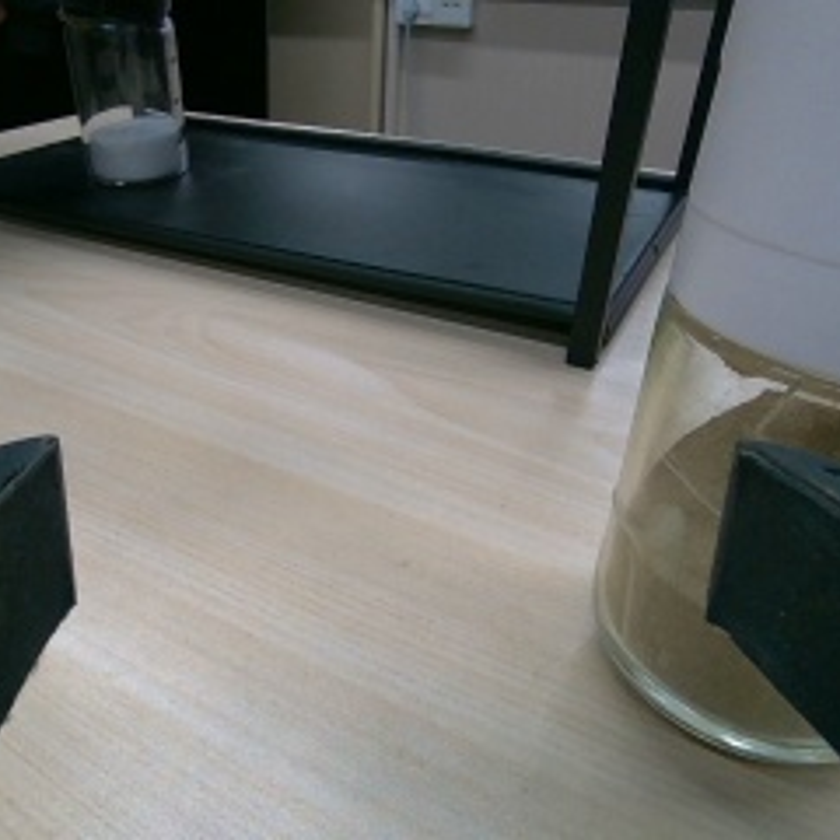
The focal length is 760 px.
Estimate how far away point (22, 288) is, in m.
0.34
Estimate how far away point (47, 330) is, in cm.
30.0
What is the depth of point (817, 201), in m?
0.10
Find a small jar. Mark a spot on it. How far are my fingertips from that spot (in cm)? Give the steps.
Where the fingertips would meet: pixel (377, 464), depth: about 11.2 cm
Small jar: pixel (131, 131), depth: about 41.6 cm
Ahead = object depth - fingertip depth = 41.6 - 11.2 = 30.4 cm
Right of the fingertips: about -11.1 cm
Down from the fingertips: about -16.5 cm
Straight-line distance = sqrt(ahead^2 + right^2 + down^2) = sqrt(30.4^2 + (-11.1)^2 + (-16.5)^2) = 36.3 cm
